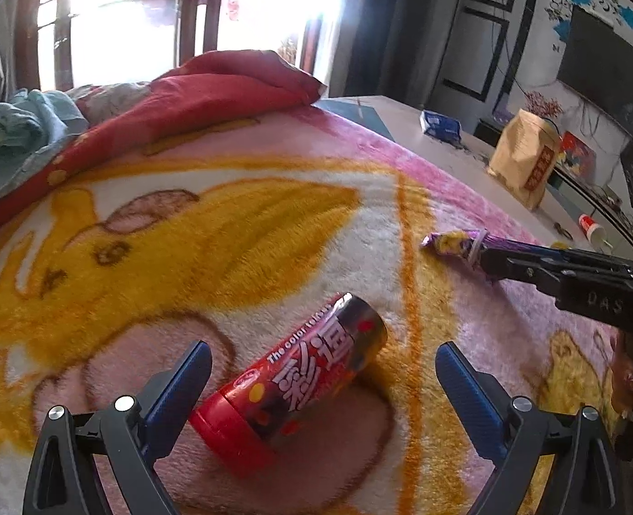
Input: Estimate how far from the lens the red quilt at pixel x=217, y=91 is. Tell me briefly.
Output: The red quilt at pixel x=217, y=91 appears at a camera distance of 32.3 cm.
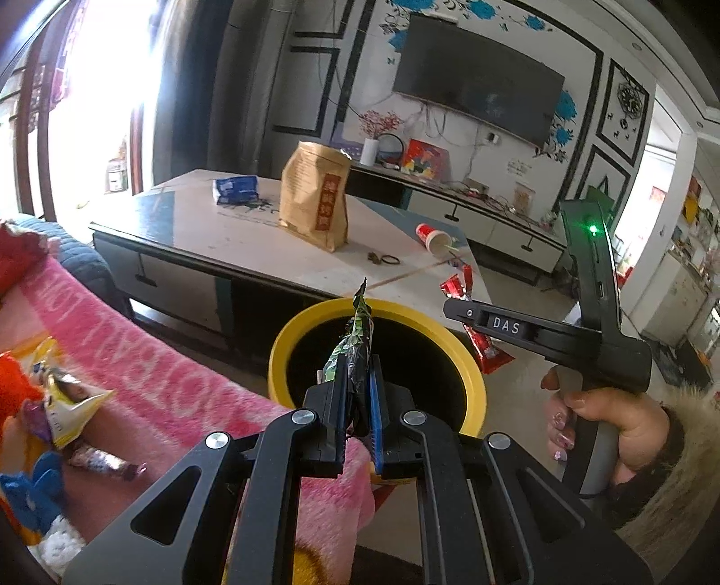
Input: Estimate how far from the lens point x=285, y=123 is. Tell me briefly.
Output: Point x=285, y=123 appears at a camera distance of 193.9 cm.
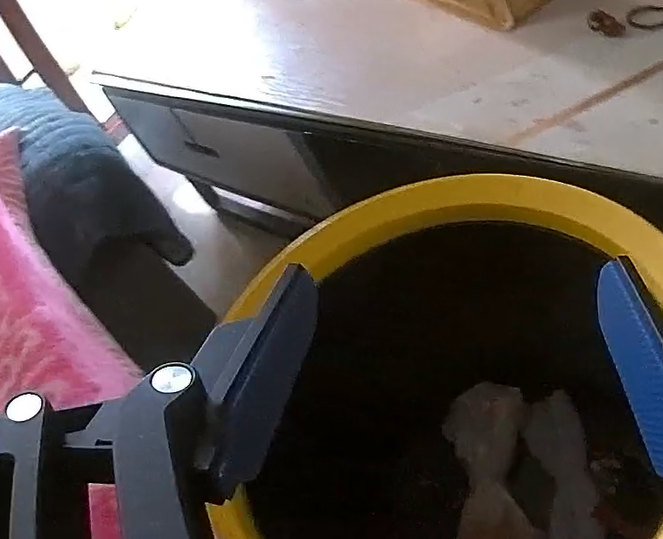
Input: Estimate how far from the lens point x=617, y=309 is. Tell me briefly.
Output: Point x=617, y=309 appears at a camera distance of 10.0 cm.
